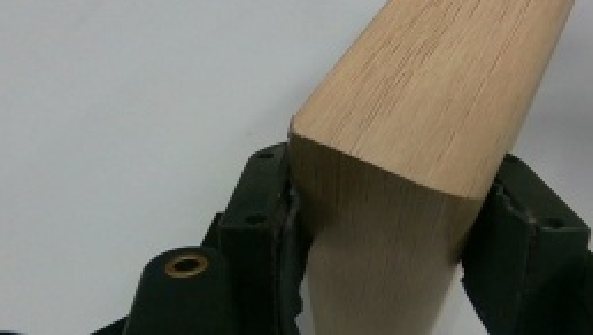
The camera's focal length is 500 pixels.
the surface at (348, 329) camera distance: 4.9 inches.
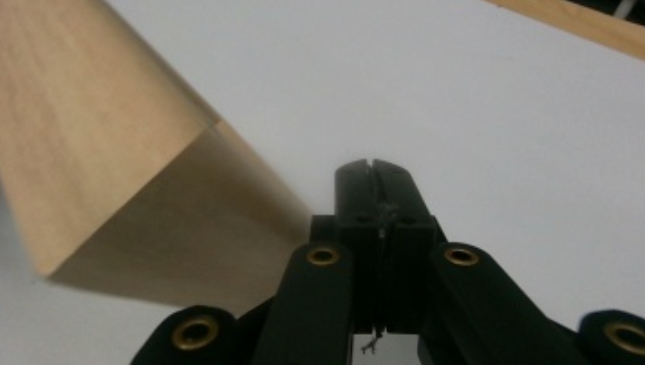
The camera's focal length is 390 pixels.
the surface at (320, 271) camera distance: 2.7 inches.
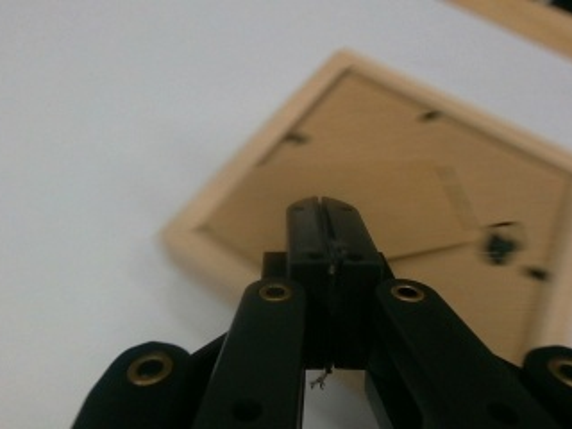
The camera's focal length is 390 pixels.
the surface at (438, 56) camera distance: 9.1 inches.
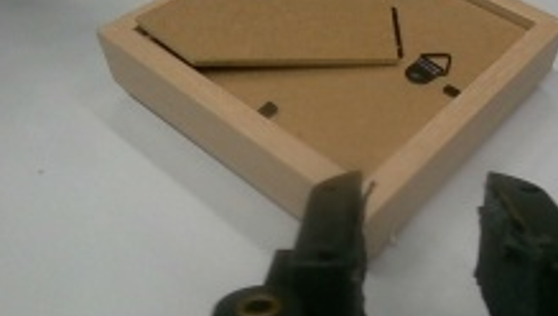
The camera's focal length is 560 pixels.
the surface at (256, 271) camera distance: 6.7 inches.
